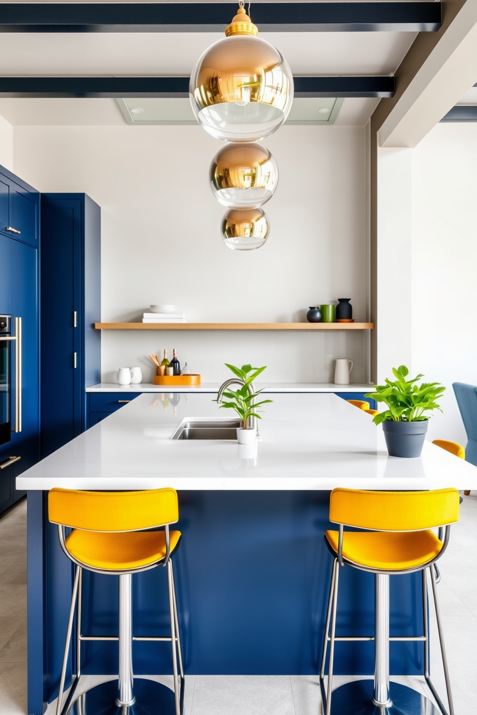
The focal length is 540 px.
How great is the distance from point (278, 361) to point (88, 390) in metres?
1.80

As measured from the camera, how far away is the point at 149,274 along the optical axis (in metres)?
5.24

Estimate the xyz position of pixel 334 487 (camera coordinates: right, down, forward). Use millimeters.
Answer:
(288, 392, 1620)

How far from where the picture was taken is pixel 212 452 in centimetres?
201

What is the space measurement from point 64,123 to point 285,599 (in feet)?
15.5

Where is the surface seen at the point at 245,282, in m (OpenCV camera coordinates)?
(0.07, -0.73, 5.23)

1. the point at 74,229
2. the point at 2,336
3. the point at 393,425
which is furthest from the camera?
the point at 74,229

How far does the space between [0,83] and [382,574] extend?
428 centimetres

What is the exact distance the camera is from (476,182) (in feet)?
16.5

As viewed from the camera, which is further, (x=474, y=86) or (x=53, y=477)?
(x=474, y=86)

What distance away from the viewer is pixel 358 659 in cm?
203

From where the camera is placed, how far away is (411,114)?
397 cm

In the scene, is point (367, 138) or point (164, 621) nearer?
point (164, 621)

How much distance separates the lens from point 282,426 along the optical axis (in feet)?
8.49

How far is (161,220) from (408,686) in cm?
435

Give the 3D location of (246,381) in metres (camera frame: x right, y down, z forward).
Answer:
(0.03, 0.10, 2.33)

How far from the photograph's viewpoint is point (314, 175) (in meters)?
5.20

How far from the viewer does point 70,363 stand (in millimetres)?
4617

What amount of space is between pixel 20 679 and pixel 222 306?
3705 mm

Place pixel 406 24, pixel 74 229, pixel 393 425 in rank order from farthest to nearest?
pixel 74 229 → pixel 406 24 → pixel 393 425

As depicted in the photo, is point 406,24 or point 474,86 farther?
point 474,86

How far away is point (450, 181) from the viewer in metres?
5.03

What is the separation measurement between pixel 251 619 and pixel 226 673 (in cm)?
23
